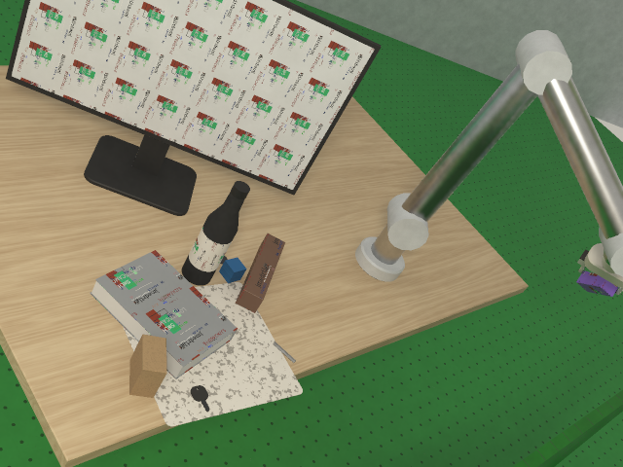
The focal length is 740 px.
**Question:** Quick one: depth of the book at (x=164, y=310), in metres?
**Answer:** That's 1.27 m.

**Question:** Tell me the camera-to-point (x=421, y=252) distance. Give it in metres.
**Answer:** Looks like 1.84 m.

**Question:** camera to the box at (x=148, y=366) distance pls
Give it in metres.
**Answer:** It's roughly 1.13 m from the lens.

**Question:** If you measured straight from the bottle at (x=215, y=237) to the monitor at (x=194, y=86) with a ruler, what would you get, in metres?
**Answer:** It's about 0.31 m.

